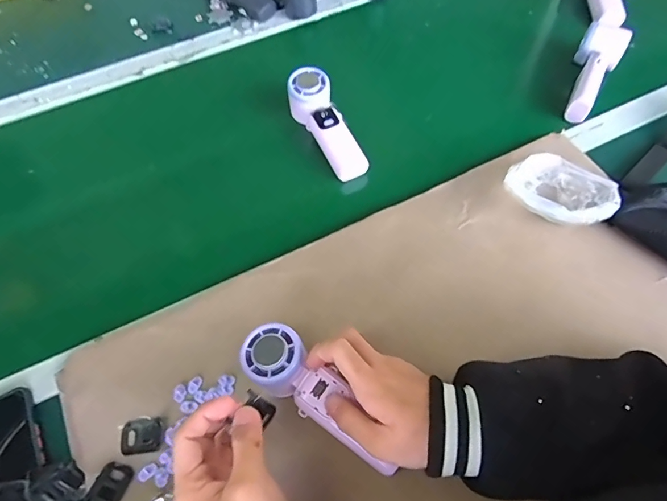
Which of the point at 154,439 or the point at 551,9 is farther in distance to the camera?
the point at 551,9

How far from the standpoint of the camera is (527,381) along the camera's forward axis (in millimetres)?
360

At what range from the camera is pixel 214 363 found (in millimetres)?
434

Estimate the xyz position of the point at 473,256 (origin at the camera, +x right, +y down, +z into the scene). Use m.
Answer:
(0.159, 0.007, 0.497)

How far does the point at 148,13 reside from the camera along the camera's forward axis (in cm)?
74.6

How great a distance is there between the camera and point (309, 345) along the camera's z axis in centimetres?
46.0

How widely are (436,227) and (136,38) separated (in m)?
0.587

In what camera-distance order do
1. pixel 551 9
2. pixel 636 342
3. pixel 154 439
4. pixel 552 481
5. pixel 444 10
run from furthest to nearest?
pixel 551 9 > pixel 444 10 > pixel 636 342 > pixel 154 439 > pixel 552 481

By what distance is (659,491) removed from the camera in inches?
9.88

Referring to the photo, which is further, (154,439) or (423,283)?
(423,283)

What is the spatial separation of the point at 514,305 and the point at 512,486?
21.0 cm

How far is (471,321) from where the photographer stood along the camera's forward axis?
488mm

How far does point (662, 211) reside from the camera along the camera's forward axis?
47.0 centimetres

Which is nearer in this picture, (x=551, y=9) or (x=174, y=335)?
(x=174, y=335)

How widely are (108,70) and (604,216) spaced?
71.4cm

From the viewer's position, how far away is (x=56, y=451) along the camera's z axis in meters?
0.404

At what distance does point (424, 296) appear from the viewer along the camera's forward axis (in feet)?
1.635

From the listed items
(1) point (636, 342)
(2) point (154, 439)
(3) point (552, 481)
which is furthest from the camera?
(1) point (636, 342)

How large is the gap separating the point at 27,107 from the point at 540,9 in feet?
2.886

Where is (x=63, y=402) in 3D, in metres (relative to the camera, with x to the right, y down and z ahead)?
(-0.262, 0.148, 0.426)

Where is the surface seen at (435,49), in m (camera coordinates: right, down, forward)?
(0.171, -0.334, 0.730)

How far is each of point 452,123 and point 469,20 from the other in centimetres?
16.8

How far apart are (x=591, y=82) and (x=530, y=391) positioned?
434 millimetres
